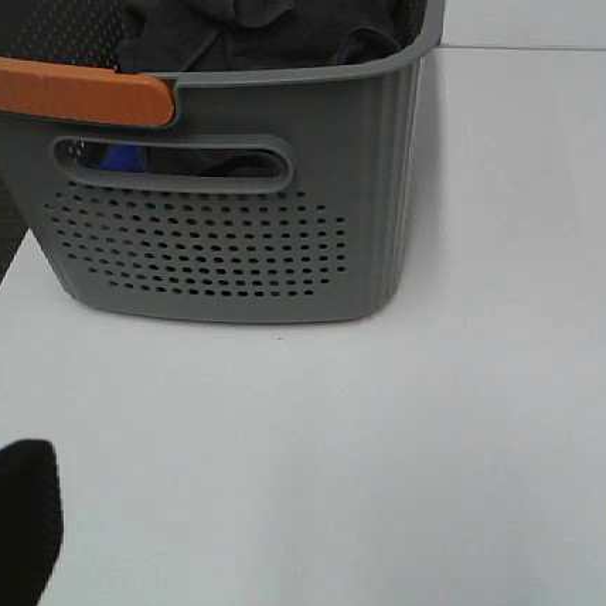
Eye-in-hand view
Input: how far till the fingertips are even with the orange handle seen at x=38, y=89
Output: Roughly 238 millimeters ahead of the tips.
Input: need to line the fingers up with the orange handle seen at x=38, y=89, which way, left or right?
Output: Should be left.
